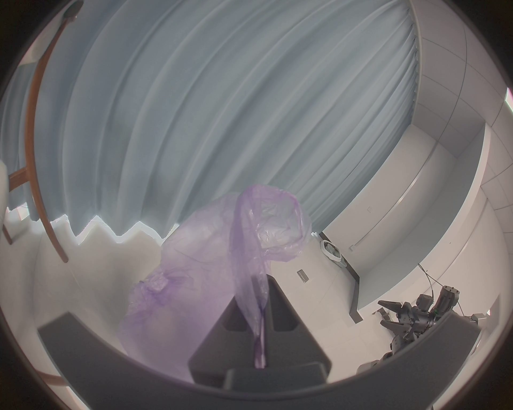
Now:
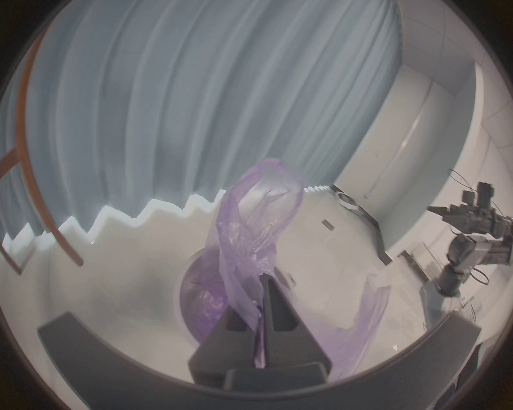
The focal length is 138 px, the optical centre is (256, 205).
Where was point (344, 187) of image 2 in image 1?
[331, 237]
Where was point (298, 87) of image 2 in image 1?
[293, 149]
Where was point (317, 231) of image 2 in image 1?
[289, 281]
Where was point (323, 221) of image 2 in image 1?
[298, 271]
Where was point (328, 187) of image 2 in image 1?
[316, 234]
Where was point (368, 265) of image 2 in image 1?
[335, 321]
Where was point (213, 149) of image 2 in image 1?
[201, 192]
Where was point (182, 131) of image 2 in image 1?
[174, 175]
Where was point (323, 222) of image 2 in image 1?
[298, 272]
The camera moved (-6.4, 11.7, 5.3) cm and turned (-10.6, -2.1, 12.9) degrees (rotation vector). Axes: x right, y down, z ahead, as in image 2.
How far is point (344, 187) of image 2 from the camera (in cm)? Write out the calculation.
In image 1: (331, 237)
Lens distortion: too large to triangulate
Depth ≈ 189.8 cm
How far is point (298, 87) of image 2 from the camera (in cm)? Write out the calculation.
In image 1: (293, 149)
Lens distortion: too large to triangulate
Depth ≈ 47.0 cm
